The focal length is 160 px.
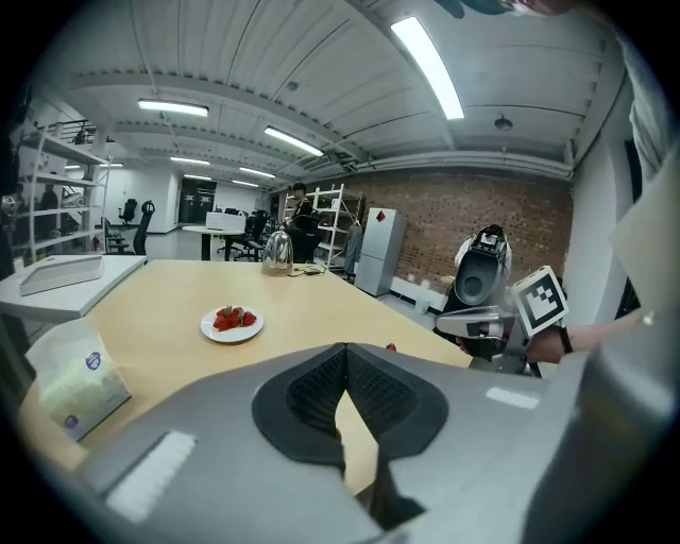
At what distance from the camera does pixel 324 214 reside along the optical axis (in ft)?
13.694

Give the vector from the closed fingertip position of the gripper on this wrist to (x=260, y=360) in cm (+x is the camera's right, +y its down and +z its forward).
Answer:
(-16.7, 12.8, 15.6)

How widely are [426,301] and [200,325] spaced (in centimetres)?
271.2

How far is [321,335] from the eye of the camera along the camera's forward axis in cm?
39.0

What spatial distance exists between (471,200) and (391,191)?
1.513 m

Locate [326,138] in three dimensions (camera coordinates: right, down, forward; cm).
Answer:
(-29.4, -237.0, 246.4)

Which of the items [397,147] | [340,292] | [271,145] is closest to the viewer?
[340,292]

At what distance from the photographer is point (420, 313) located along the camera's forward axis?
7.973ft

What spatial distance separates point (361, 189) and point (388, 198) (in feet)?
2.611

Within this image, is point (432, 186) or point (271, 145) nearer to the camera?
point (432, 186)

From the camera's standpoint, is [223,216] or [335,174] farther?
[335,174]

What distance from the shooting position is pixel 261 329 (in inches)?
13.96

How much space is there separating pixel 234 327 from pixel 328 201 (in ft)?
14.297

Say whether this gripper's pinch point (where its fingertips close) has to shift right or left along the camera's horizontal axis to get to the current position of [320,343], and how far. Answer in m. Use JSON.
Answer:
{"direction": "left", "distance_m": 0.061}

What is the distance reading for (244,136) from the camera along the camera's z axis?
271.9 centimetres

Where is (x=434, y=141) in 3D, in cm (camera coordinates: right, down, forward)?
(153.9, -212.9, 207.1)

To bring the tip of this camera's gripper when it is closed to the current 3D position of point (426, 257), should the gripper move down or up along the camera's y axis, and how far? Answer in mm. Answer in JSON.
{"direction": "up", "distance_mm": 229}

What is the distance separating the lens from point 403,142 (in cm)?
239.3

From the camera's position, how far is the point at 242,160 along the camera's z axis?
4.038 m

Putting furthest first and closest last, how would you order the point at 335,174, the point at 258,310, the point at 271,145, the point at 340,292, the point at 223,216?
1. the point at 335,174
2. the point at 271,145
3. the point at 223,216
4. the point at 340,292
5. the point at 258,310

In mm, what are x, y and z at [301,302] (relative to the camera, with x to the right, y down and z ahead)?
(-145, 121, 542)

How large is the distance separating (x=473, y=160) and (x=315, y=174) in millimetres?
4268

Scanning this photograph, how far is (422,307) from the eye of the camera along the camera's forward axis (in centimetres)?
239.6

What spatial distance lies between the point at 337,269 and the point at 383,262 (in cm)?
148.9

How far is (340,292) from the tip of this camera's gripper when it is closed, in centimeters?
59.2

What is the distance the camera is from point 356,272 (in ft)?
9.570

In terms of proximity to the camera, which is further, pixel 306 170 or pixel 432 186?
pixel 306 170
